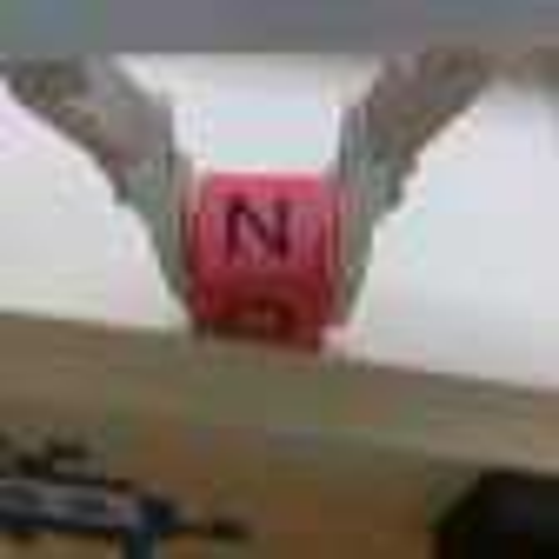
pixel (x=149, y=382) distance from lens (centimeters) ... 12.0
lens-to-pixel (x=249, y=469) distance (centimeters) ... 13.4
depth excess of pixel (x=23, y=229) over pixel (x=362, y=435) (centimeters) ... 10.2
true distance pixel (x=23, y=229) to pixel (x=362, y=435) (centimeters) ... 14.5
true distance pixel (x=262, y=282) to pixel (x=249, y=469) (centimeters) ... 5.8
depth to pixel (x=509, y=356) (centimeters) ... 20.8
